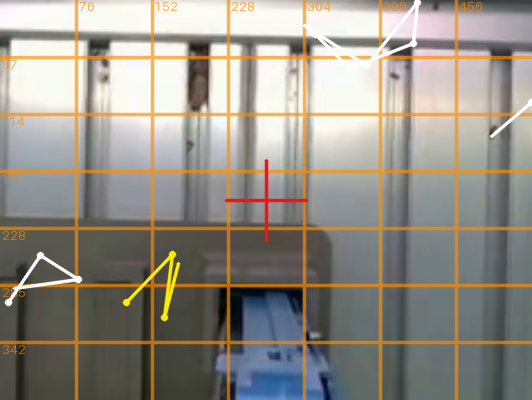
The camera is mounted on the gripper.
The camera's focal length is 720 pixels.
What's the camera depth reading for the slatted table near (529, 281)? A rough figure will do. Around 292 mm.
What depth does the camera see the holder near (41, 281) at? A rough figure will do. Around 274 mm.
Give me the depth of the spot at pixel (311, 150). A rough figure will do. Around 286 mm.
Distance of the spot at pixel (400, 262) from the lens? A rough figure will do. Around 290 mm.
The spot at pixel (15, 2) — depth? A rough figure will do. Around 281 mm.
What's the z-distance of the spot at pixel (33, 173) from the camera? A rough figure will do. Around 282 mm.
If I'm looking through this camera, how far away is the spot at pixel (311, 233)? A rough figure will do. Around 280 mm.
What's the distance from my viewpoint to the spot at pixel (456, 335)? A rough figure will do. Around 291 mm.
